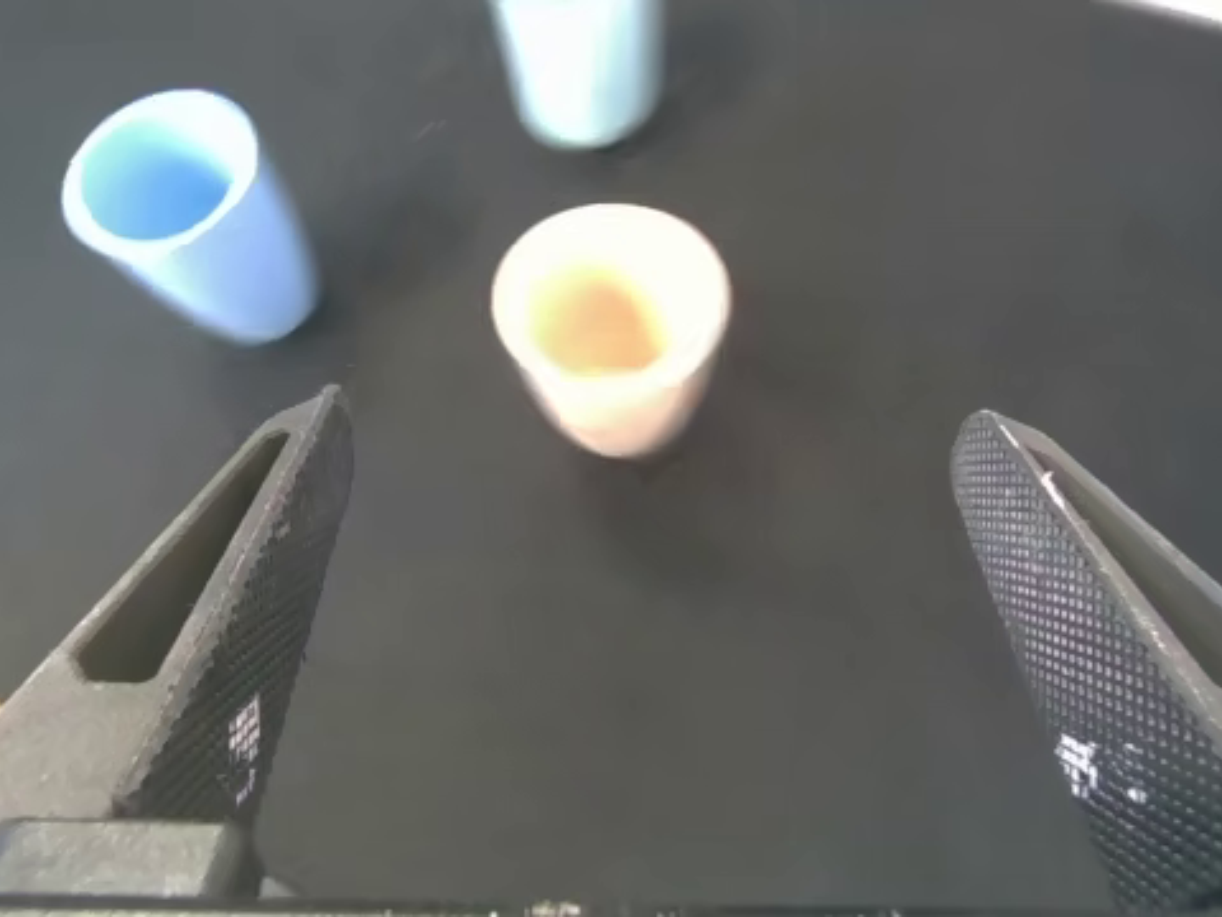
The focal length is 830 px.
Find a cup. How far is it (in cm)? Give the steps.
Location: (179, 207)
Edges: (151, 289), (258, 141)
Span in pixels = sqrt((258 - 151)**2 + (289 - 141)**2) = 183 px
Actual span ~ 7.9 cm
Depth = focal length * actual span / span in pixels = 830 * 7.9 / 183 = 35.8 cm
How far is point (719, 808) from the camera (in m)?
0.34
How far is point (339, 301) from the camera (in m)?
0.43
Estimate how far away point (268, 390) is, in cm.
41.9
